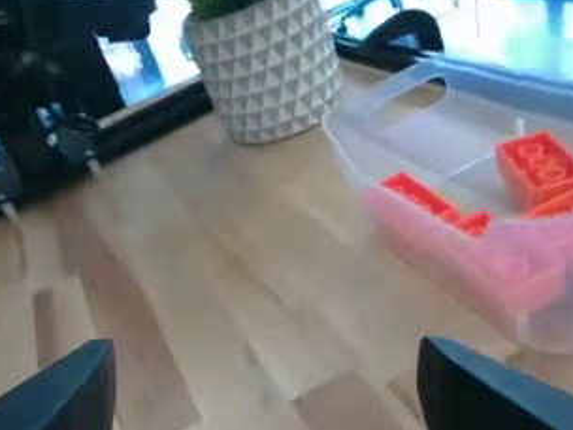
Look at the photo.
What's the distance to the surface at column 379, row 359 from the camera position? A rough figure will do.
about 32 centimetres
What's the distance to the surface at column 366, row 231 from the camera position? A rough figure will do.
about 43 centimetres
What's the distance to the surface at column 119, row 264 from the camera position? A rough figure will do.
about 50 centimetres
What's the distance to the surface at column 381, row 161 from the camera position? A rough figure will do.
about 51 centimetres
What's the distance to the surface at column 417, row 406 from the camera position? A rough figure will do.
about 29 centimetres
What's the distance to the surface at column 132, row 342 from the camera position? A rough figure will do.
about 40 centimetres
